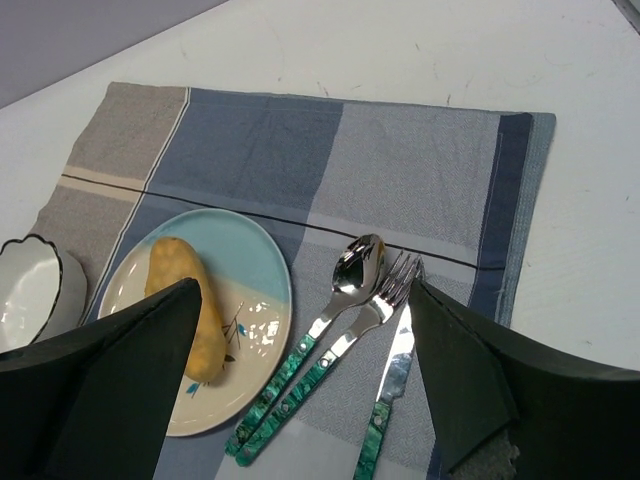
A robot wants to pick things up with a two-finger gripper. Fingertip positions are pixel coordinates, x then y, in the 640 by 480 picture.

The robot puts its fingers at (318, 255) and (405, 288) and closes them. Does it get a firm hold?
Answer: Yes

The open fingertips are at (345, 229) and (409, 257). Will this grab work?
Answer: No

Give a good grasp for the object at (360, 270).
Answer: [[331, 254], [394, 285]]

